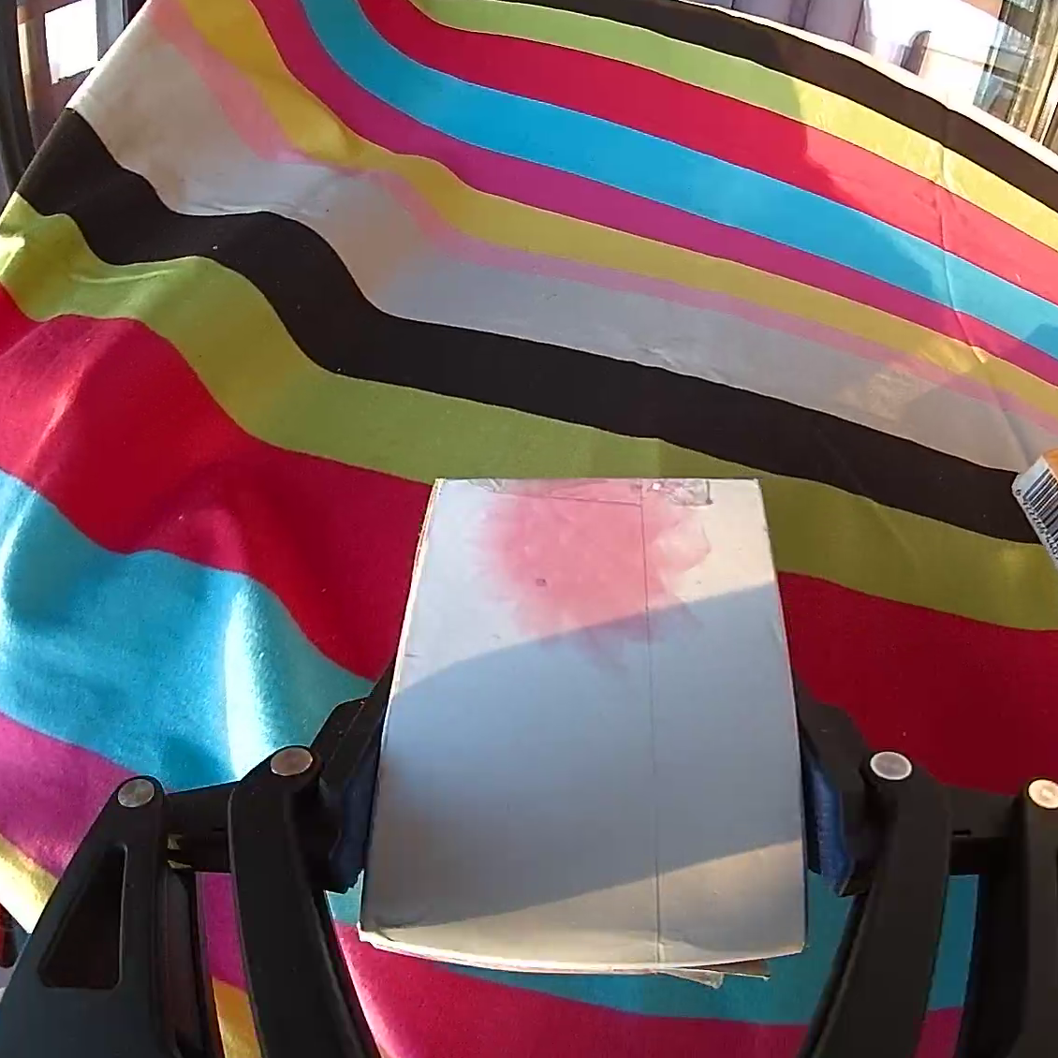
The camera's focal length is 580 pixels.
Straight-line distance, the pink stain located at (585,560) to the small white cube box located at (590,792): 0.04 metres.
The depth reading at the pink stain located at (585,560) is 0.10 metres.
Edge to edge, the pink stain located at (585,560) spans 0.04 metres.
